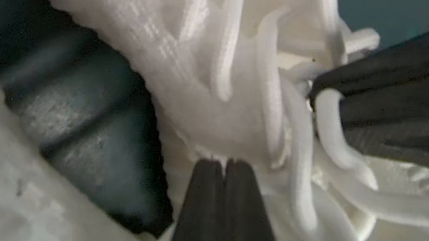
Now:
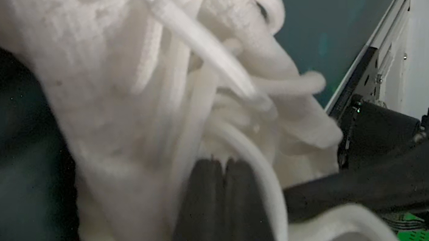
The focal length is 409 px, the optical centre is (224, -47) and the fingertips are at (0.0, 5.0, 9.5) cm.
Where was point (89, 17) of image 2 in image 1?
out of view
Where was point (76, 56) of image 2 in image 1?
[138, 9]
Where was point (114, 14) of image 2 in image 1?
out of view
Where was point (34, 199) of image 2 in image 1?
[130, 162]
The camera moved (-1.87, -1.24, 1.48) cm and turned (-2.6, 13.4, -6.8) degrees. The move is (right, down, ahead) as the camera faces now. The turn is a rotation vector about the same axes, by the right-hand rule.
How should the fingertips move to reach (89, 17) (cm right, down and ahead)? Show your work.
Match in image 1: out of view, so can't triangulate
Estimated depth: about 8.0 cm
Right of the camera = (x - centre x) * depth / focal length = (89 - 224) * 8.0 / 409 = -2.6 cm
Down from the camera = (y - centre y) * depth / focal length = (17 - (-47)) * 8.0 / 409 = 1.3 cm
Offset = (right, down, depth) - fingertips = (-2.6, 1.3, 8.0) - (0.0, 5.0, 9.5) = (-2.6, -3.7, -1.5) cm
Between the fingers? no
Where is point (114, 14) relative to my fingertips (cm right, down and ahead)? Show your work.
Match in image 1: out of view, so can't triangulate
Estimated depth: about 8.3 cm
Right of the camera = (x - centre x) * depth / focal length = (114 - 224) * 8.3 / 409 = -2.2 cm
Down from the camera = (y - centre y) * depth / focal length = (14 - (-47)) * 8.3 / 409 = 1.2 cm
Offset = (right, down, depth) - fingertips = (-2.2, 1.2, 8.3) - (0.0, 5.0, 9.5) = (-2.2, -3.8, -1.2) cm
Between the fingers? no
